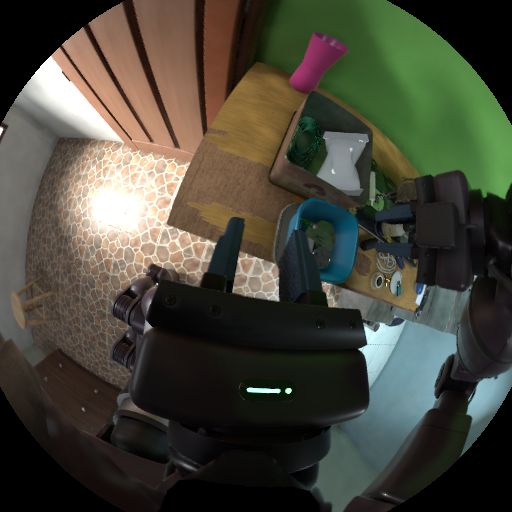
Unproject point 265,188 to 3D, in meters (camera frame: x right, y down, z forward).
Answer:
(0.017, -0.118, 0.288)

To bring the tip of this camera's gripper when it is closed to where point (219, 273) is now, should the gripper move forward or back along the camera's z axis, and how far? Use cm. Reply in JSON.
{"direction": "back", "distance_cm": 5.1}

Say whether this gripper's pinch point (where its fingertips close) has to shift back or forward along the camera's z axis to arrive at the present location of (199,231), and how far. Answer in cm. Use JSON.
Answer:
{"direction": "forward", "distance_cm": 14.1}

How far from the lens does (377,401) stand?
1268 millimetres

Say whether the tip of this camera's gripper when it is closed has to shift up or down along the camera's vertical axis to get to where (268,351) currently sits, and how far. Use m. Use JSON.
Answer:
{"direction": "down", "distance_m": 0.044}

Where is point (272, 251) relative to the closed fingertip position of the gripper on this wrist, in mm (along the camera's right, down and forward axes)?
(23, 2, 167)

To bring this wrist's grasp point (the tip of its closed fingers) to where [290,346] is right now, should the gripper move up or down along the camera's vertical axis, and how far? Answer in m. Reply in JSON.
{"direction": "down", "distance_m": 0.043}

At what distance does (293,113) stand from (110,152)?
4.477 ft

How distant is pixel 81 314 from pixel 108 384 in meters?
0.727

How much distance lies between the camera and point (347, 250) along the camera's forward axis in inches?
10.75

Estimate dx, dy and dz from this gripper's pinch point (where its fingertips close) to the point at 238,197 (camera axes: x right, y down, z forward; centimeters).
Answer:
(-3.5, -8.9, 14.9)

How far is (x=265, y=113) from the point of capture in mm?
275

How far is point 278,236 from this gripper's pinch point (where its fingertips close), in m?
0.169

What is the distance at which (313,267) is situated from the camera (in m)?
0.095

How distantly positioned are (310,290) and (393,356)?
2.541 meters

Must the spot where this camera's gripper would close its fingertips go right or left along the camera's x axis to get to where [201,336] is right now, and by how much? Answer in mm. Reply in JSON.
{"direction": "left", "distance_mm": 25}

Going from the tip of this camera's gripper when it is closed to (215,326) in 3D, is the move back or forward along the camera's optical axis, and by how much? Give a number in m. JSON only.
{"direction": "back", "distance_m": 0.074}

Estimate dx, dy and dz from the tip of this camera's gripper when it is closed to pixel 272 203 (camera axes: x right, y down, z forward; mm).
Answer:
(23, -82, 161)

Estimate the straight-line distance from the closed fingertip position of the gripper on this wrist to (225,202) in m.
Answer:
0.175

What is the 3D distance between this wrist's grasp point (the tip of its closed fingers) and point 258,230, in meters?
0.163
